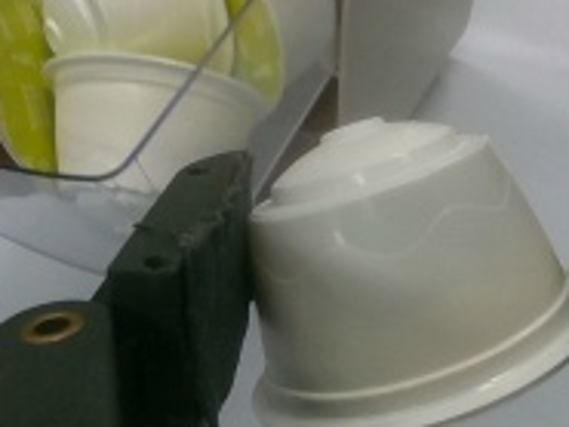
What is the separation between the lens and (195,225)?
3.11 inches

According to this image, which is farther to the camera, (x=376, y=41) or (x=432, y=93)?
(x=432, y=93)

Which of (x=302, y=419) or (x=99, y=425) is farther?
(x=302, y=419)

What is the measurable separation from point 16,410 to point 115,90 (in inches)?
3.87

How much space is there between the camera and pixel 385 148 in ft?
0.295

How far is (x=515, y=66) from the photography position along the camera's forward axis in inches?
13.85

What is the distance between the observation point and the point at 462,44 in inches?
14.28

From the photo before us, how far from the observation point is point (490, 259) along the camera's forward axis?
0.083 m

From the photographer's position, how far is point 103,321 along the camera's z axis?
0.069 metres

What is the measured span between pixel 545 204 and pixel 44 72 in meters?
0.222

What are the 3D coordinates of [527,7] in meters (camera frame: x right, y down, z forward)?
(0.148, -0.125, 0.384)

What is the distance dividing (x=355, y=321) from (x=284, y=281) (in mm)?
11

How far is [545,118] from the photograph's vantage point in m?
0.326

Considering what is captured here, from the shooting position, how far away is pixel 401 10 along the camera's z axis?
0.225 meters

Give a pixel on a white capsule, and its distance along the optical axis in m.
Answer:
(413, 274), 0.082 m

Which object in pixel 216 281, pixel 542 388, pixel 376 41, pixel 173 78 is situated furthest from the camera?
pixel 542 388

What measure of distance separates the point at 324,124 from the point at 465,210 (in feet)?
0.411

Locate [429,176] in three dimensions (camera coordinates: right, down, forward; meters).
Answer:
(0.018, -0.005, 0.083)
